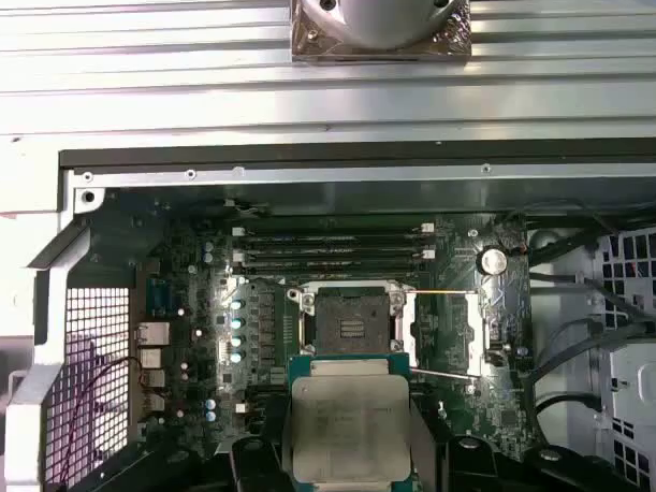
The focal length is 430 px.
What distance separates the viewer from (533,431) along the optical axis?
33.0cm

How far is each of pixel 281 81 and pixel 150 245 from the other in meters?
0.190

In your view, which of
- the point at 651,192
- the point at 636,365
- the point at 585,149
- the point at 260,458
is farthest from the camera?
the point at 651,192

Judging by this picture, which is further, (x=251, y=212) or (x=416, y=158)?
(x=251, y=212)

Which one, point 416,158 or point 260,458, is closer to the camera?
point 260,458

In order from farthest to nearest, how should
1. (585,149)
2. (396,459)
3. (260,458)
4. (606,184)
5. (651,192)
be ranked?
1. (651,192)
2. (606,184)
3. (585,149)
4. (396,459)
5. (260,458)

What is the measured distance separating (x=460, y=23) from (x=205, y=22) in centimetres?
22.7

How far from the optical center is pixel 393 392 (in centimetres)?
15.8

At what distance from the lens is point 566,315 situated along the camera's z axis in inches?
13.85

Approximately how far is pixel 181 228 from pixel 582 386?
0.352 meters

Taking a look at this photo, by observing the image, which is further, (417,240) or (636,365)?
(417,240)

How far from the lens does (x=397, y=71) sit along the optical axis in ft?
1.250

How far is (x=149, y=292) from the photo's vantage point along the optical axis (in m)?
0.333

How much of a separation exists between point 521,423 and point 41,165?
0.364 meters

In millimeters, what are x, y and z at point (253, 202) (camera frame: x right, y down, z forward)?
(-56, -33, 325)

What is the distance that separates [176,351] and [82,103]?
23.6 centimetres

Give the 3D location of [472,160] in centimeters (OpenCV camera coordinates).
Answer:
(6.7, -4.0, 19.9)

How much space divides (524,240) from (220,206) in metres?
0.240

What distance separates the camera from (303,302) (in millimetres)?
337

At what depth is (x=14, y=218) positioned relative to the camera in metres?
0.202

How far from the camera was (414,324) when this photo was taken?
1.108 ft

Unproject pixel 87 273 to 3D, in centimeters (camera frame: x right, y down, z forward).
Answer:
(-14.5, 1.7, 25.4)

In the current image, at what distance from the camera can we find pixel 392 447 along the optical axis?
0.155 meters
